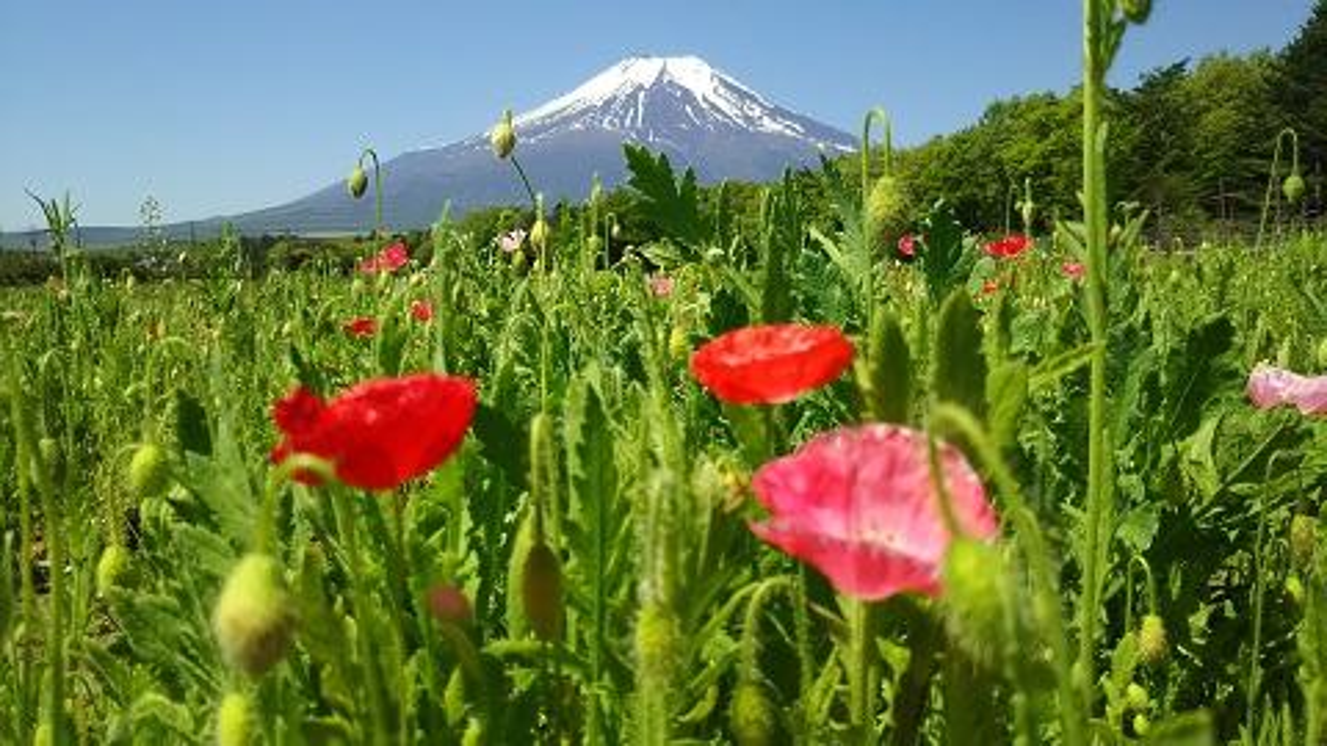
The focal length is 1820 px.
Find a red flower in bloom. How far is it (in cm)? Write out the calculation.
Position in the image: (869, 509)
Edge pixels: (758, 495), (993, 520)
Size in the image = √((993 − 758)² + (520 − 495)²) = 236 px
Physical size ≈ 5.7 cm
Distance = focal length × physical size / size in the image = 1820 × 5.7 / 236 = 44.0 cm
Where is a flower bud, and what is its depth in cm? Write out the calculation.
Position in the image: (255, 614)
Edge pixels: (252, 675), (258, 553)
Size in the image = √((258 − 252)² + (675 − 553)²) = 122 px
Physical size ≈ 2.7 cm
Distance = focal length × physical size / size in the image = 1820 × 2.7 / 122 = 40.3 cm
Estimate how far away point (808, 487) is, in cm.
43.8
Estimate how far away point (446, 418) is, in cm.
45.2
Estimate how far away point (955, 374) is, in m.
0.470
